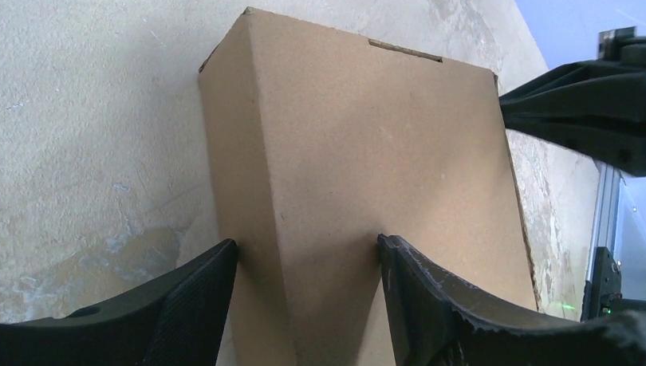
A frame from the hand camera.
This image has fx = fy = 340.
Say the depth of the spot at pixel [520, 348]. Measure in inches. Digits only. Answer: 1.9
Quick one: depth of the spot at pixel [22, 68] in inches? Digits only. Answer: 5.3
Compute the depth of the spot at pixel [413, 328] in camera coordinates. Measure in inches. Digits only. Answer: 4.0
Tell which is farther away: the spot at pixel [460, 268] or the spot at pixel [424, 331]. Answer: spot at pixel [460, 268]
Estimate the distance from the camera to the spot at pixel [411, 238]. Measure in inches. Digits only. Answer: 6.1
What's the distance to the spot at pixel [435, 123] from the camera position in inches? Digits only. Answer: 7.0
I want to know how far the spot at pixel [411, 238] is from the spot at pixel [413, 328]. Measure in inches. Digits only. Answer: 2.3
